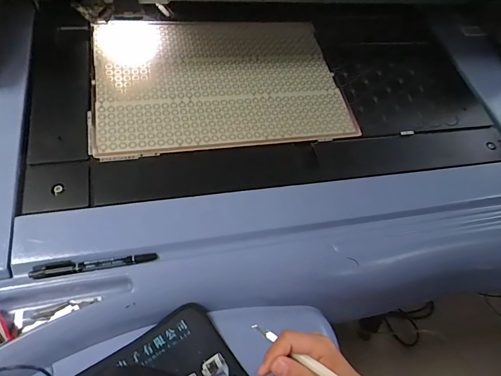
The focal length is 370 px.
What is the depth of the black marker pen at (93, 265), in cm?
43.6
